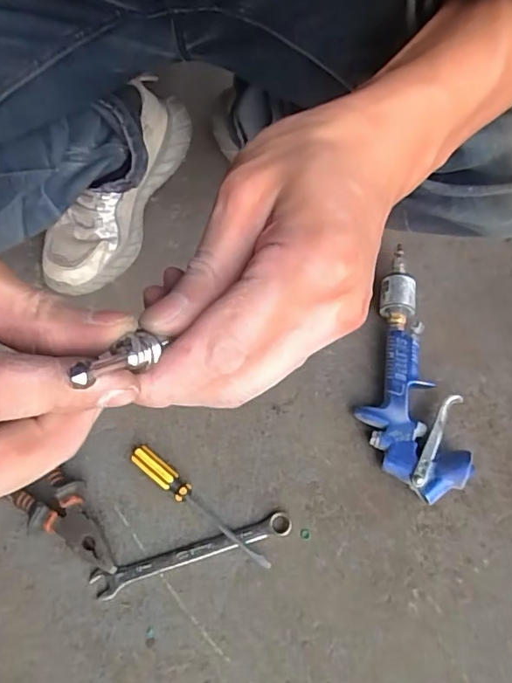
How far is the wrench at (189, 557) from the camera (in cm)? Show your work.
Edges: (90, 582), (289, 519)
Real span across the view ~ 19.2 cm
Span in the image = sqrt((289 - 90)**2 + (582 - 519)**2) = 209 px
Focal length ~ 540 px
Depth = focal length * real span / span in the image = 540 * 19.2 / 209 = 49.6 cm
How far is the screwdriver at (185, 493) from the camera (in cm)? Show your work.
Edges: (133, 449), (271, 564)
Real span across the view ~ 17.0 cm
Span in the image = sqrt((271 - 133)**2 + (564 - 449)**2) = 180 px
Depth = focal length * real span / span in the image = 540 * 17.0 / 180 = 51.0 cm
